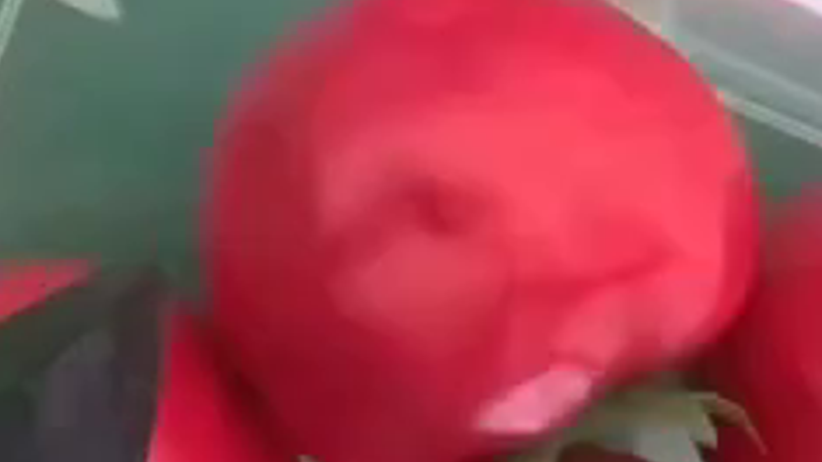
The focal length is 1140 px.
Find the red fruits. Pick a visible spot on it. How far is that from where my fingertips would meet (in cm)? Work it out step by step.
Where the fingertips would meet: pixel (547, 305), depth ≈ 10.9 cm
Red fruits: pixel (473, 232), depth ≈ 11.8 cm
Forward = object depth − fingertip depth = 11.8 − 10.9 = 0.9 cm
Right of the fingertips ≈ -0.7 cm
Down from the fingertips ≈ -0.6 cm
Distance = √(forward² + right² + down²) = √(0.9² + (-0.7)² + (-0.6)²) = 1.3 cm
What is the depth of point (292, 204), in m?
0.12
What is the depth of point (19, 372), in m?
0.08
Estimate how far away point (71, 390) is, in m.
0.08
